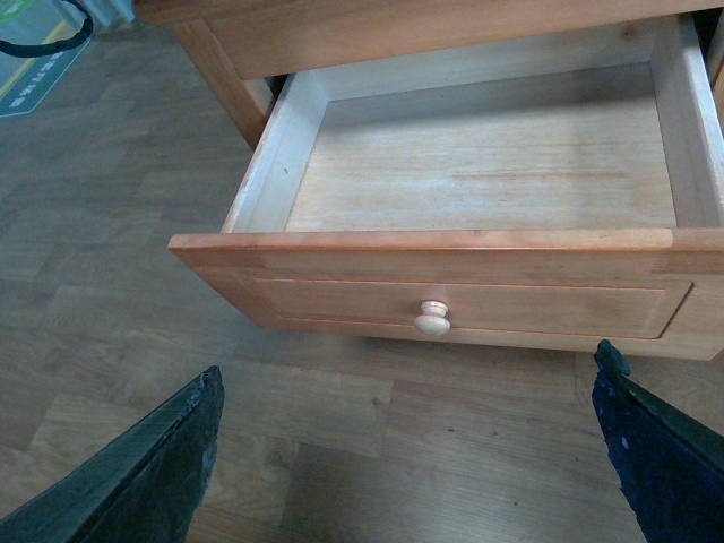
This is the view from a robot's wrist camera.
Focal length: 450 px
Input: What distance is the spot at (706, 105) from the camera at? Report lengths in millimetres.
Output: 307
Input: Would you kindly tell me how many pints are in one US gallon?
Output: Eight pints
Input: The spot at (342, 373) nearer to the lens than the drawer located at (453, 240)? (Y/N)
Output: N
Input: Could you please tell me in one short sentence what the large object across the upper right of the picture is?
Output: It is an open, empty wooden drawer.
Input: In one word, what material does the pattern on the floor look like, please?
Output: Wood
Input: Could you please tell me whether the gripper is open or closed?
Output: The gripper is open.
